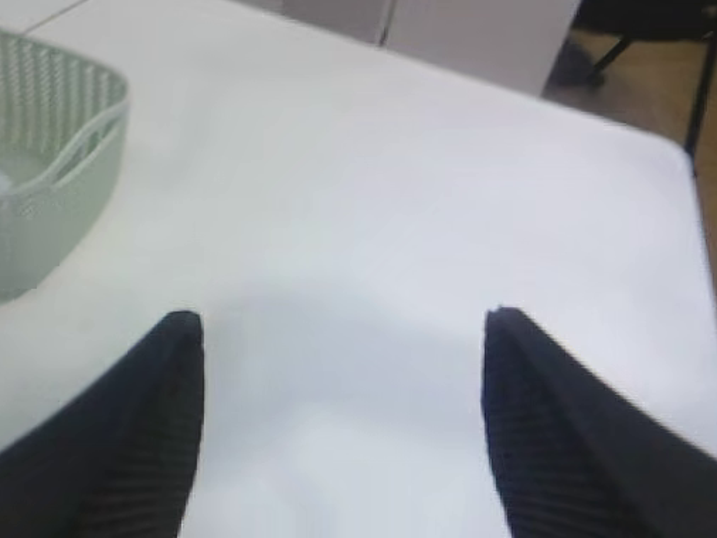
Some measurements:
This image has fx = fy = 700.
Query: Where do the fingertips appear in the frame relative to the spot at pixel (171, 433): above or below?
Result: above
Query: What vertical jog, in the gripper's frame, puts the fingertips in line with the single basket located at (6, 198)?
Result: down 5.7 centimetres
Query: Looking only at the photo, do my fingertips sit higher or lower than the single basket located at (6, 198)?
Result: lower
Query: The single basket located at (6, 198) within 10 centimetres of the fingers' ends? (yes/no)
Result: no
